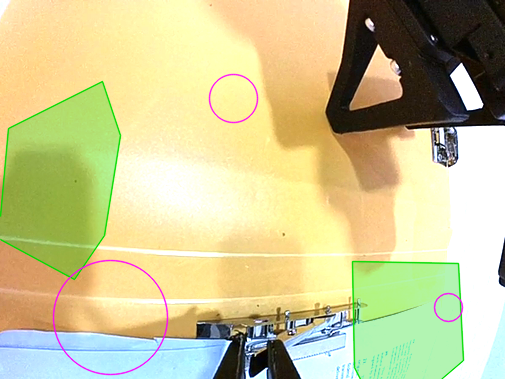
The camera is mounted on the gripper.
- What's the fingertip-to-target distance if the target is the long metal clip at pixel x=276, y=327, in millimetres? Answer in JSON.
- {"value_mm": 33}
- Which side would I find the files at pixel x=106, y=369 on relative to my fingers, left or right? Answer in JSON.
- {"value": "left"}
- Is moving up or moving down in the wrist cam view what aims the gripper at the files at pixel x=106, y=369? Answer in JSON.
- {"value": "down"}
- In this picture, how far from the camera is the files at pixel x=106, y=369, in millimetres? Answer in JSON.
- {"value_mm": 95}
